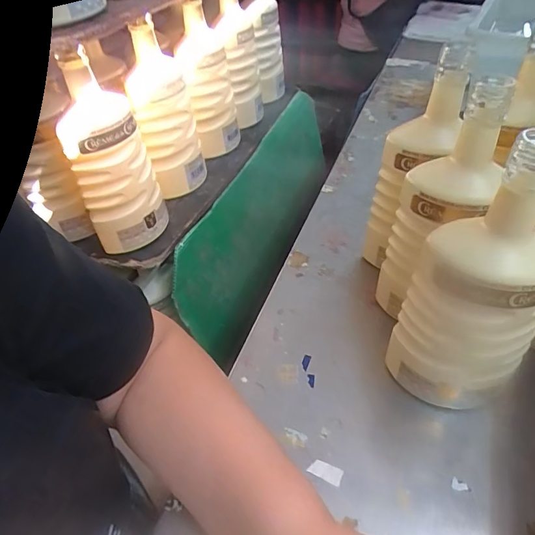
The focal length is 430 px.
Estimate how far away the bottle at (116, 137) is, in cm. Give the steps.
Edge pixels: (77, 44), (153, 241)
True size ≈ 24.8 cm
Apparent size = √((153 - 77)² + (241 - 44)²) = 211 px
Distance from the camera = focal length × true size / apparent size = 430 × 24.8 / 211 = 50.5 cm
